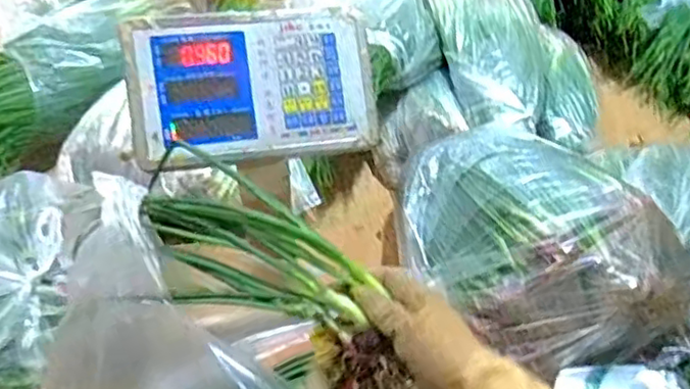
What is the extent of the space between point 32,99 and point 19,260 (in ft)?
1.227

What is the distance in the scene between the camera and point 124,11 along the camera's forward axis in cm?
130.2

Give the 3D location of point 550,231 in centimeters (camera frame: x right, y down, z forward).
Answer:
(25.8, 4.6, 79.3)

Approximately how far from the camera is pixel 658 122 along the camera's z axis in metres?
1.396

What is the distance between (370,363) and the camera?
0.446m

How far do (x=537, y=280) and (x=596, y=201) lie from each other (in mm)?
142

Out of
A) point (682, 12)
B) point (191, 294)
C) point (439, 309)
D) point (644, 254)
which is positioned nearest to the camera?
point (439, 309)

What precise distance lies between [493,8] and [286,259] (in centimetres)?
97.2

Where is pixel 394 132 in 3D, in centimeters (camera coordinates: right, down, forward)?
(9.5, -11.7, 122.7)

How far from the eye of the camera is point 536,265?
2.584ft

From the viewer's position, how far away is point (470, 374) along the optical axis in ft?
1.309

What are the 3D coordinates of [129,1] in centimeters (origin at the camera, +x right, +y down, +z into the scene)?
(-41.9, -38.0, 133.9)

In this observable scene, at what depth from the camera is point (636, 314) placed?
2.452ft

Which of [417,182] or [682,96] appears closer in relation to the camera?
[417,182]

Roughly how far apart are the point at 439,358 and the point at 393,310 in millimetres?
45

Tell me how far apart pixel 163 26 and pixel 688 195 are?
0.812 meters

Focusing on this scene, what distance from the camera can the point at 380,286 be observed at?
1.488ft

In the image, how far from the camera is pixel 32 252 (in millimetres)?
939

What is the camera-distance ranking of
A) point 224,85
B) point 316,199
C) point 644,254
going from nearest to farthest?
point 224,85 → point 644,254 → point 316,199

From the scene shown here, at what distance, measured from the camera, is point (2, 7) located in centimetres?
125.0

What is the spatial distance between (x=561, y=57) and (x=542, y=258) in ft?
2.262

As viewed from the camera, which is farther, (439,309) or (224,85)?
(224,85)

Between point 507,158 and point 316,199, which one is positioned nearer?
point 507,158
